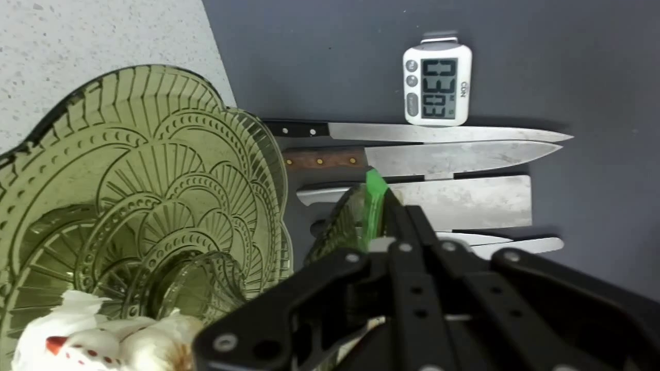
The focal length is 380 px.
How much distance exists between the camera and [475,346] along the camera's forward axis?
0.086 meters

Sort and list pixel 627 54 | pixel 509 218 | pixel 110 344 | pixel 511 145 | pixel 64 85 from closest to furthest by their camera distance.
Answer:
pixel 110 344 < pixel 64 85 < pixel 627 54 < pixel 511 145 < pixel 509 218

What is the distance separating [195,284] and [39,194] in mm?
124

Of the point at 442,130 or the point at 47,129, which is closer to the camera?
the point at 47,129

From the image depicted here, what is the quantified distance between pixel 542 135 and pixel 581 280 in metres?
0.316

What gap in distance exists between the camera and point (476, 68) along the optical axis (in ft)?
1.196

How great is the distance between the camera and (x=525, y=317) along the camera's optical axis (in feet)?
0.282

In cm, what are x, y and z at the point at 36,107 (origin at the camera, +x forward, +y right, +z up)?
(27.1, -21.2, 5.7)

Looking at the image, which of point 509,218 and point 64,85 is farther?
point 509,218

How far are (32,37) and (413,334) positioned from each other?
32.4cm

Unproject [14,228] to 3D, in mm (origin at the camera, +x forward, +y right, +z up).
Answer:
(165, -139, -18)

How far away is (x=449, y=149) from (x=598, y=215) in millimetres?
179

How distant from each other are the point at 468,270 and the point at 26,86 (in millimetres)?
311

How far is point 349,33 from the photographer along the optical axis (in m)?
0.388

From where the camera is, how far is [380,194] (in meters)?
0.184

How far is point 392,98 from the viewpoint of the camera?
0.412 meters

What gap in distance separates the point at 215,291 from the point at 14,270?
0.139 meters

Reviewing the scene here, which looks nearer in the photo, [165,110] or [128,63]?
[165,110]

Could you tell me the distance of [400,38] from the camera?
37.4 cm

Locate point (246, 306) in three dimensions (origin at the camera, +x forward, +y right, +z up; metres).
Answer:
(0.097, -0.022, -0.031)

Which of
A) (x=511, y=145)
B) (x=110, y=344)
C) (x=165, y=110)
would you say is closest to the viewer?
(x=110, y=344)

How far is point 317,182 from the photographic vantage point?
1.668 ft

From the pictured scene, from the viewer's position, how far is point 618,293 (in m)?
0.101
